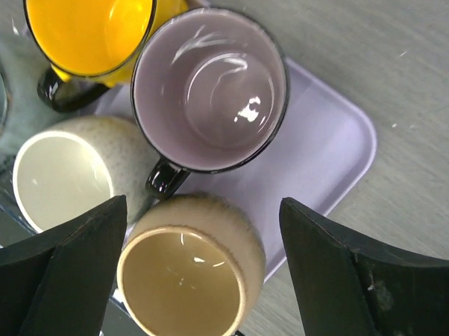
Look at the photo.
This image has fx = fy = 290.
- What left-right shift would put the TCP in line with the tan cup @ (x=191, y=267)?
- left by 1.0 centimeters
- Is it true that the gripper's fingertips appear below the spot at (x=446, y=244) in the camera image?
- no
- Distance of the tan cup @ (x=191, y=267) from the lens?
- about 24.6 centimeters
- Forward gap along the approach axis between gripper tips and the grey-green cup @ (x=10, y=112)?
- about 7.2 centimeters
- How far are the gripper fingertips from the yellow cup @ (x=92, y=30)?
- about 16.6 centimeters
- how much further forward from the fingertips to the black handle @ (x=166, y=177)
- about 3.3 centimeters
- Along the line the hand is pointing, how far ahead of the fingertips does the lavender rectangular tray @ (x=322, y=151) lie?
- about 7.7 centimeters
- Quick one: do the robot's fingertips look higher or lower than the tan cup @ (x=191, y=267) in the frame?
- higher
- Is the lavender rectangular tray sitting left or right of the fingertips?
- right
